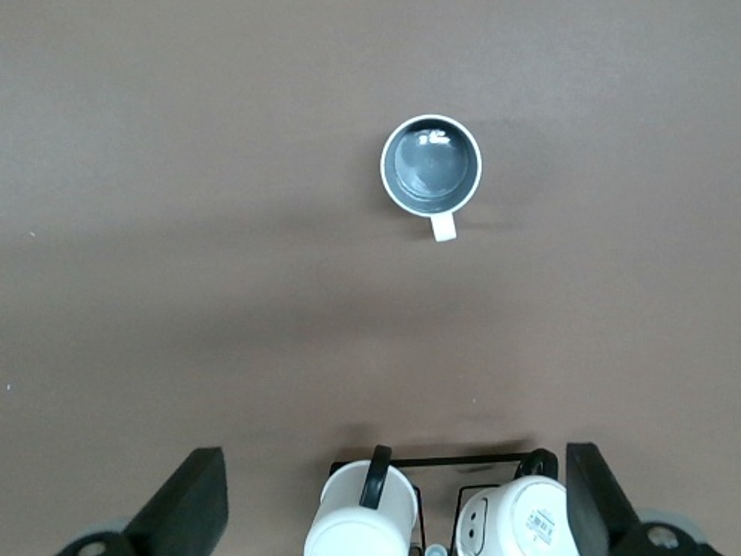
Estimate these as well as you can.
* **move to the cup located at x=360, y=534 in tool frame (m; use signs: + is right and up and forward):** (-0.050, -0.221, +0.299)
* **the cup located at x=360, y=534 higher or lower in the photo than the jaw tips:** lower
